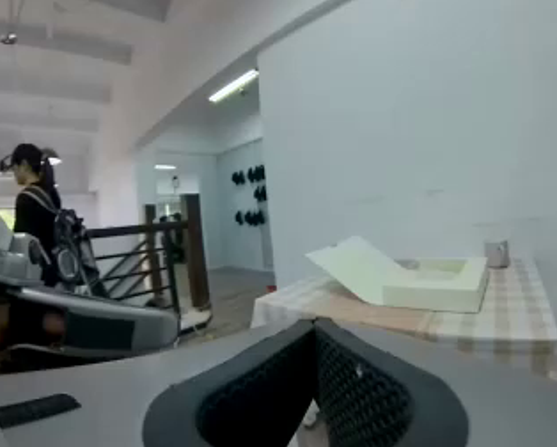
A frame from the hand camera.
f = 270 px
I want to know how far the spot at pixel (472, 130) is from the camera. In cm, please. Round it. Approximately 82 cm
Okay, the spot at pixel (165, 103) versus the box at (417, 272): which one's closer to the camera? The box at (417, 272)
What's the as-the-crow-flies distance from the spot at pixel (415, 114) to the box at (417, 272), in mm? Approximately 646 mm
